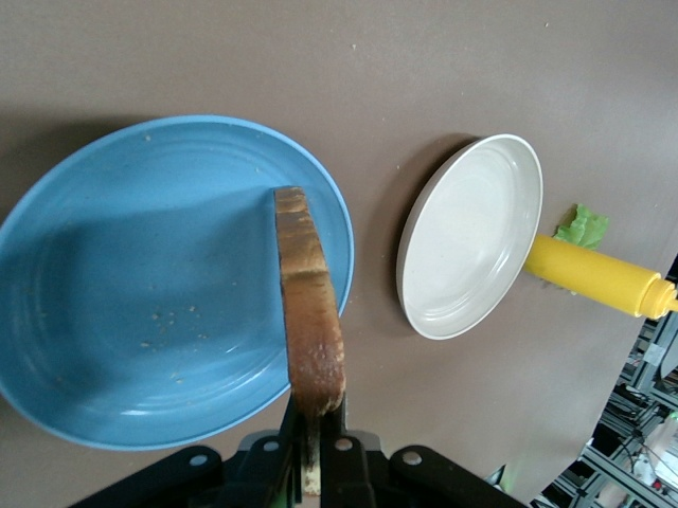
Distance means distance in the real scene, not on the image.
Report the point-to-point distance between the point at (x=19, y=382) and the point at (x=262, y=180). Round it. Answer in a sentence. I'd say 16 cm.
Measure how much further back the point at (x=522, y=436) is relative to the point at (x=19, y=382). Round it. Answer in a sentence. The gap is 60 cm.
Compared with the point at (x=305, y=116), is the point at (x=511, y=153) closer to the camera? No.
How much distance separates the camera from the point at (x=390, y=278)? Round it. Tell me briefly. Estimated at 36 cm.
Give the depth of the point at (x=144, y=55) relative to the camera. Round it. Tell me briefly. Close to 19 cm.
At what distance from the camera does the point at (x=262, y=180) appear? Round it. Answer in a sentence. I'd say 24 cm.
